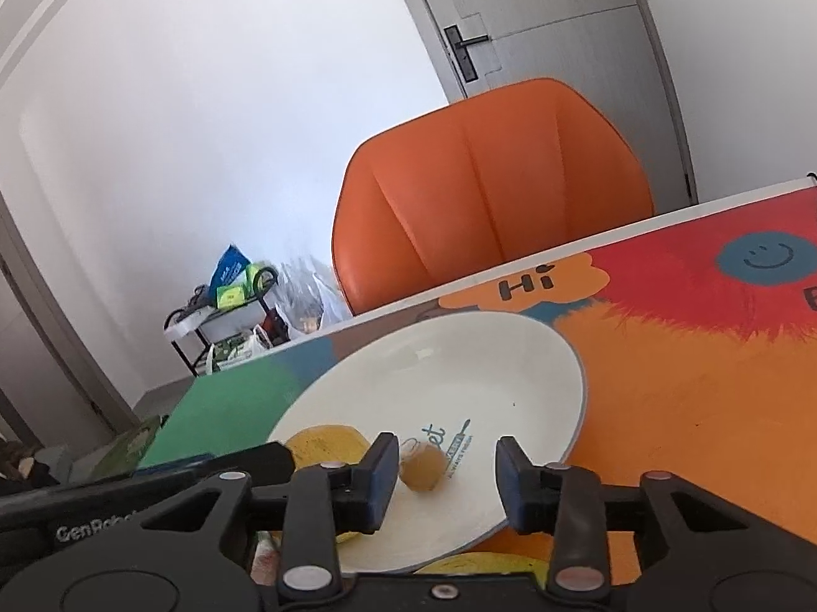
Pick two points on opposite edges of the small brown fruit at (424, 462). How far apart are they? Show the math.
Actual size ≈ 3.0 cm
Endpoints: (423, 493), (425, 441)
Size in the image = √((425 - 423)² + (493 - 441)²) = 52 px
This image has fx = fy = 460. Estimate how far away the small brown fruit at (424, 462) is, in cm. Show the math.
Depth = focal length · actual size / size in the image = 460 · 3.0 / 52 = 26.5 cm
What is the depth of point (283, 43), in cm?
148.5
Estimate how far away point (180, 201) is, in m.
1.842
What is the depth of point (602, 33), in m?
1.424
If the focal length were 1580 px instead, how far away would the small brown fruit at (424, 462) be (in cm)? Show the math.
Depth = focal length · actual size / size in the image = 1580 · 3.0 / 52 = 91.2 cm
